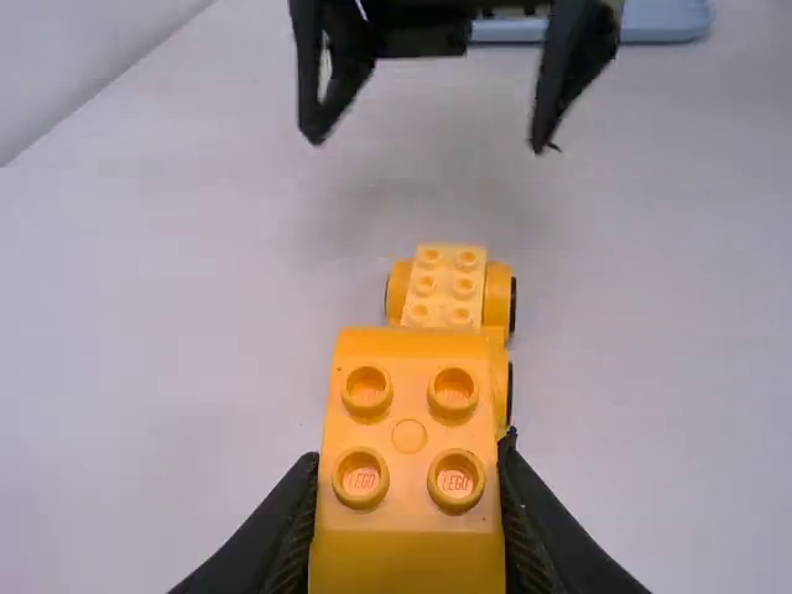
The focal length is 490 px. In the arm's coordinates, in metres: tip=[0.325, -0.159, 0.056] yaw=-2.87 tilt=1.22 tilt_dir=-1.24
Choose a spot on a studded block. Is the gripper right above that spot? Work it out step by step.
Studded block: at (411, 428)
Spot straight below the gripper: (409, 477)
Error right in the image ≈ 0.002 m
Error up in the image ≈ 0.004 m
Image right, in the arm's axes = (cos(yaw), sin(yaw)) = (cos(-2.87), sin(-2.87)) = (-0.963, -0.268)
Image up, in the arm's axes = (-sin(yaw), cos(yaw)) = (0.268, -0.963)
Move = error right · image right + error up · image up = 0.002 · (-0.963, -0.268) + 0.004 · (0.268, -0.963) = (-0.001, -0.004) m
Target = tip + move = (0.325, -0.159) + (-0.001, -0.004) = (0.324, -0.163) m
Length of the move = √((-0.001)² + (-0.004)²) = 0.004 m
Lined up (within 0.02 m)? 0.004 < 0.02, so yes
